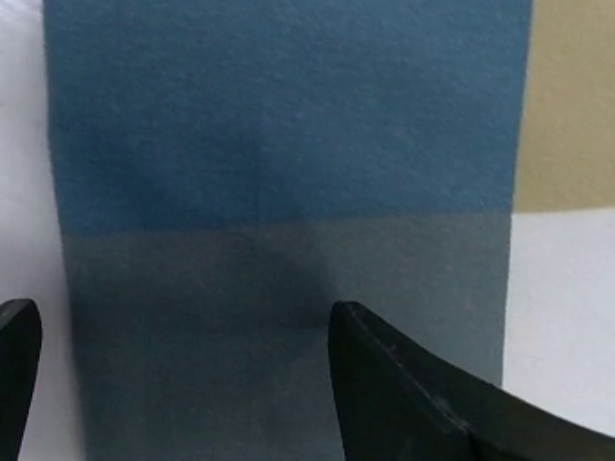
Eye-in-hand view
far object point (24, 375) vs point (323, 325):
point (323, 325)
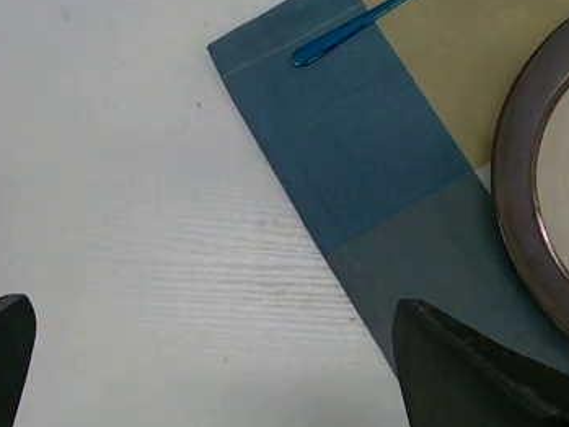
far object point (49, 70) vs point (232, 406):
point (49, 70)
